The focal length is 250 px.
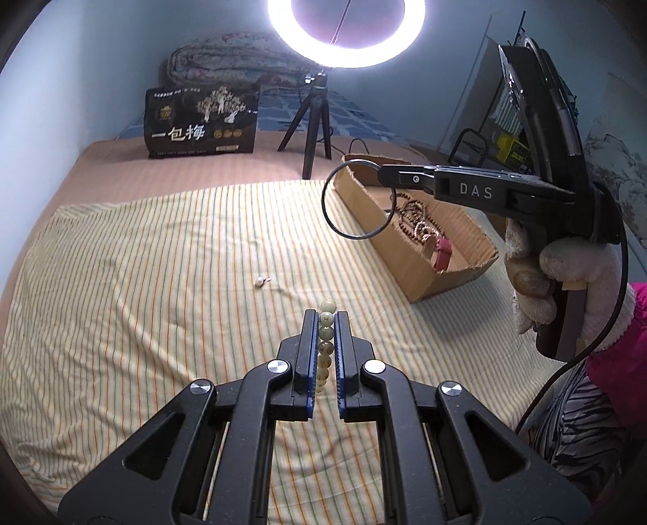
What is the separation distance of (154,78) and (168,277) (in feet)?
3.411

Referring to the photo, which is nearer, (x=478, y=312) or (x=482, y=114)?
(x=478, y=312)

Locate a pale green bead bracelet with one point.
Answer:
[325, 332]

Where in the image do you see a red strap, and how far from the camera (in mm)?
(442, 252), 277 mm

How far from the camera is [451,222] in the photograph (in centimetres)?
39.3

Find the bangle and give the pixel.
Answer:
(323,201)

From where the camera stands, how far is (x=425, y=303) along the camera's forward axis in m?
0.296

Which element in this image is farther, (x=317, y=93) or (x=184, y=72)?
(x=184, y=72)

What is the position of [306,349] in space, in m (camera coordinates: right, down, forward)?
(-0.006, 0.035, 0.087)

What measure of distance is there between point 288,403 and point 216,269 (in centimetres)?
23.1

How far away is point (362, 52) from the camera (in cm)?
31.9

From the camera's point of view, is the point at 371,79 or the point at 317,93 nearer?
the point at 317,93

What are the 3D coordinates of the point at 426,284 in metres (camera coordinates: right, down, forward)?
(0.115, 0.032, 0.261)

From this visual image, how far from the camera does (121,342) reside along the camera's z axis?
0.569 feet

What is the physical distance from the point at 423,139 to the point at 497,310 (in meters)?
2.099

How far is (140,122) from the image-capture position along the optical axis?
58.1 centimetres

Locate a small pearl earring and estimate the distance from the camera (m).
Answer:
(259,281), 0.262 m

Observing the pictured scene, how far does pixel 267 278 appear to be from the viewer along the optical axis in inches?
10.62

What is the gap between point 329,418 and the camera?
18.3 centimetres

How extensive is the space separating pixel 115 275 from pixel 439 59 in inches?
90.97

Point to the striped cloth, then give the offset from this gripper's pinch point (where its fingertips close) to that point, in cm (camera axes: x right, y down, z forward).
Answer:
(161,282), offset (-17.8, -0.5, 10.1)

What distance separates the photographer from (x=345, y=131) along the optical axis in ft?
2.455
